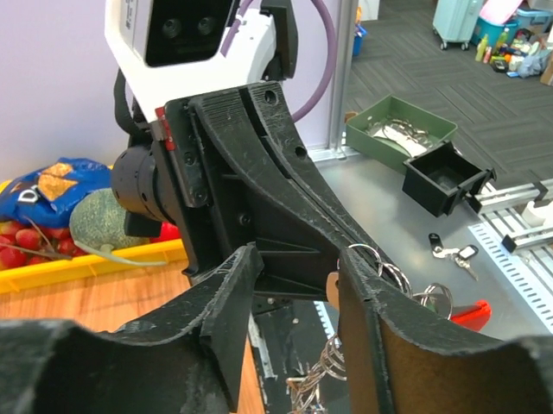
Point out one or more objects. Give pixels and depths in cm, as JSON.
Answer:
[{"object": "slotted rail", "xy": [520, 262], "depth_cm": 66.4}]

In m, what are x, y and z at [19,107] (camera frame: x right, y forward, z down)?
(-0.462, 0.694, -0.180)

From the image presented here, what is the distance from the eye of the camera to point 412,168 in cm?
74.1

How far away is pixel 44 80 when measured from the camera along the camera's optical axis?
673 mm

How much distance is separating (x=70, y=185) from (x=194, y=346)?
71.5 cm

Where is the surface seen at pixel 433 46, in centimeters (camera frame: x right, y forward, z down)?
(144.3, 335.2, -148.2)

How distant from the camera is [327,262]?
162mm

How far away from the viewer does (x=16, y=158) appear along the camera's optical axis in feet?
2.488

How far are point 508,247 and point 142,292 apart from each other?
0.675m

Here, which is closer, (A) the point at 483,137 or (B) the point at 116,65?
(B) the point at 116,65

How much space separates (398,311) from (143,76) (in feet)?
0.484

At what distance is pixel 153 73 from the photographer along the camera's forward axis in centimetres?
17.1

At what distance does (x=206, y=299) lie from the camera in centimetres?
9.3

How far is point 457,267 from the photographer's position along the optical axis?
2.173 ft

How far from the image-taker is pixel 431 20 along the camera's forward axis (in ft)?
12.464

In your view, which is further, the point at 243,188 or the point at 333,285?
the point at 243,188

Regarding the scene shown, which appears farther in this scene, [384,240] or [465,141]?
[465,141]

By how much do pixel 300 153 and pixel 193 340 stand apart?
0.132 m
